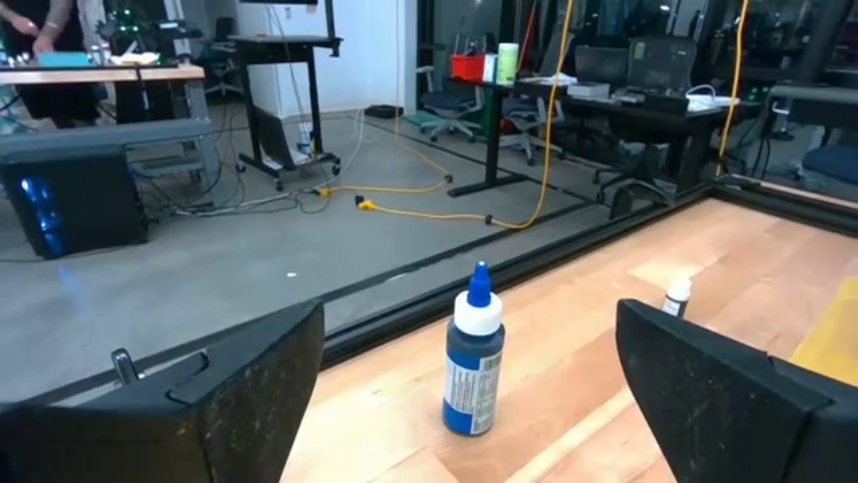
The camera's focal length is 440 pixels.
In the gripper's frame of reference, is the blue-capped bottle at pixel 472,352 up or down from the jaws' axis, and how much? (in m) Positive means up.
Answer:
-0.085
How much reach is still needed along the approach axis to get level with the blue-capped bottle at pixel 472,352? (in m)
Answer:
0.115
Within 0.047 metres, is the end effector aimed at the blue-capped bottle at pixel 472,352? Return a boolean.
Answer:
False
